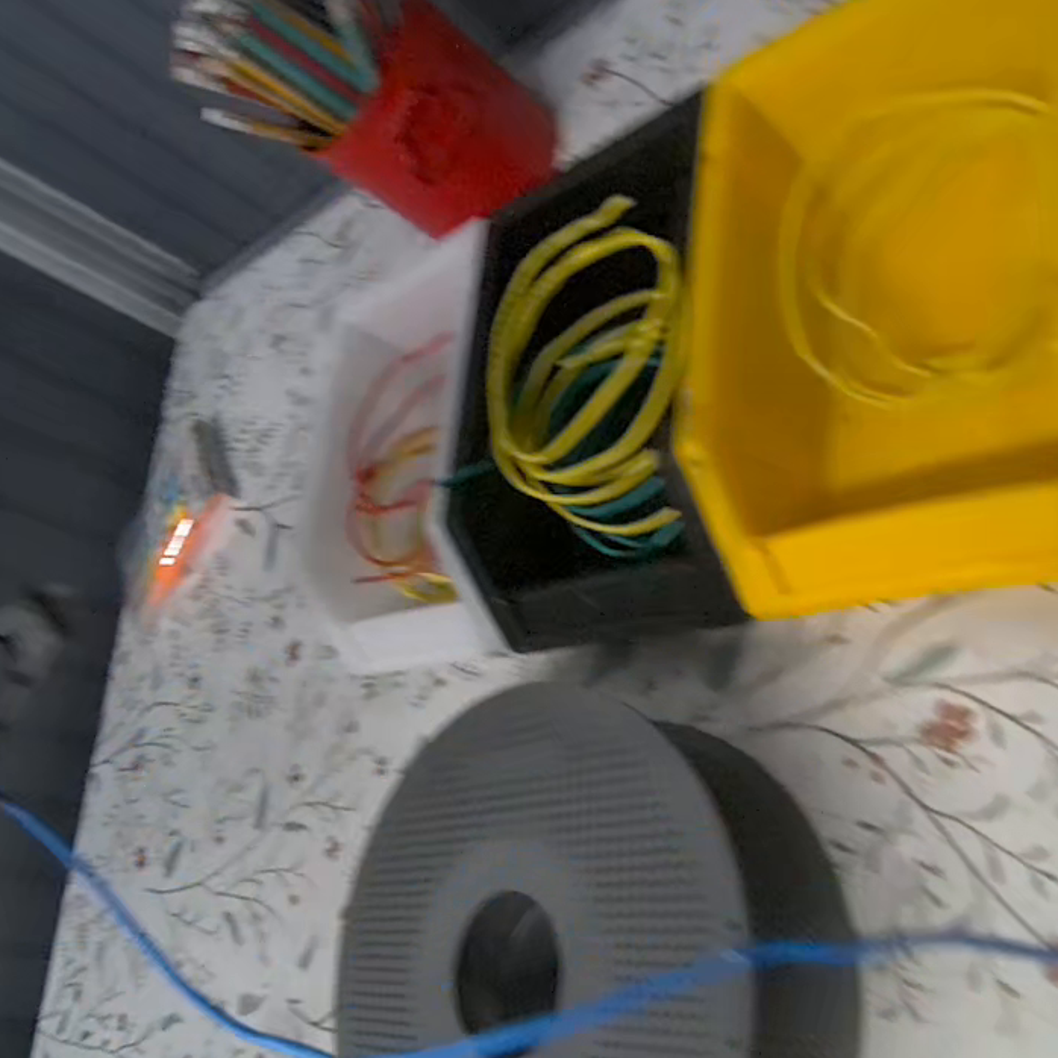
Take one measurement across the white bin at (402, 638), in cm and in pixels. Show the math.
Real span ≈ 18.7 cm
Edges: (382, 281), (403, 670)
Span in the image = √((403 − 382)² + (670 − 281)²) = 390 px
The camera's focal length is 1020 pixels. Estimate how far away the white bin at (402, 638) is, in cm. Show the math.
Depth = focal length × real span ÷ span in the image = 1020 × 18.7 ÷ 390 = 48.9 cm
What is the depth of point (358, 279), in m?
0.70
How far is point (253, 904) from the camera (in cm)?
61.7
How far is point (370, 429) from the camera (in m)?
0.54
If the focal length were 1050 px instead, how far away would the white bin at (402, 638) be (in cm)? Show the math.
Depth = focal length × real span ÷ span in the image = 1050 × 18.7 ÷ 390 = 50.3 cm
